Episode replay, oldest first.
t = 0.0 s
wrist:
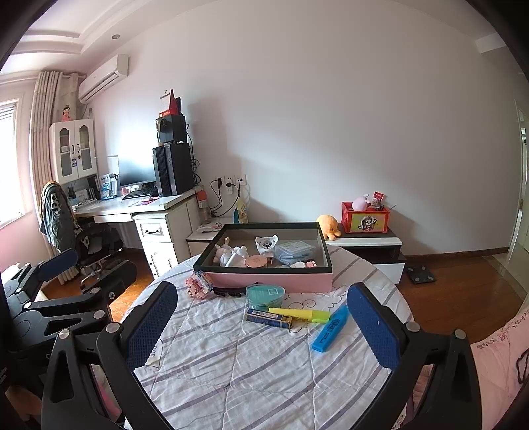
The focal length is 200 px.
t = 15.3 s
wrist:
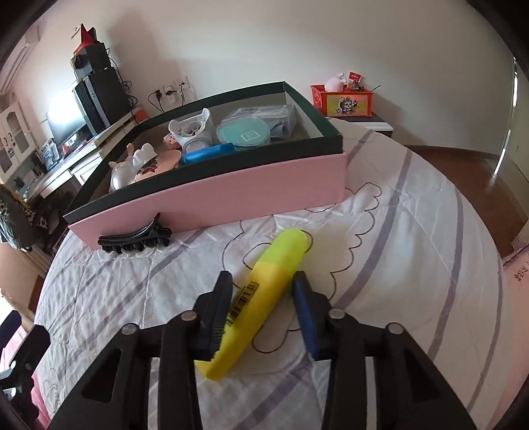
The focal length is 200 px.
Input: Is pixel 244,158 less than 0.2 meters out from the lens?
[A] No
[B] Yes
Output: [B] Yes
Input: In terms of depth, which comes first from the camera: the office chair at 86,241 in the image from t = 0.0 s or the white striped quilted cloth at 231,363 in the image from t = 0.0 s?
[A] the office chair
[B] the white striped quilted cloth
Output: [B] the white striped quilted cloth
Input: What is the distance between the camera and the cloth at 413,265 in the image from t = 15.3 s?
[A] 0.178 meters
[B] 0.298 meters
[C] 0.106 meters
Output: [C] 0.106 meters
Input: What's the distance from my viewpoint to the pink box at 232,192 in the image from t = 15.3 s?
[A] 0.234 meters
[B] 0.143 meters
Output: [B] 0.143 meters
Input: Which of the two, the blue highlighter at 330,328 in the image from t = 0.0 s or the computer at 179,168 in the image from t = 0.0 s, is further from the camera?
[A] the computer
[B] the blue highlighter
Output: [A] the computer
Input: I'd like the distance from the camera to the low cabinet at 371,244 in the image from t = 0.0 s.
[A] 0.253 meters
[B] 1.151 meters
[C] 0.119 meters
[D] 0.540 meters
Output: [B] 1.151 meters
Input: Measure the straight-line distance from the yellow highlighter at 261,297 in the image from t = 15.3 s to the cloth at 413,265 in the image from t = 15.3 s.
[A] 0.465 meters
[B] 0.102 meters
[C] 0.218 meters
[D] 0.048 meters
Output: [B] 0.102 meters
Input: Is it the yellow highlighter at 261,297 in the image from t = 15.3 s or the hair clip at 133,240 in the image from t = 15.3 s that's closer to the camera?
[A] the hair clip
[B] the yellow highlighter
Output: [B] the yellow highlighter
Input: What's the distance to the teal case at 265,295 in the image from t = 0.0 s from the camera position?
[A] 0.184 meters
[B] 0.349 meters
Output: [B] 0.349 meters
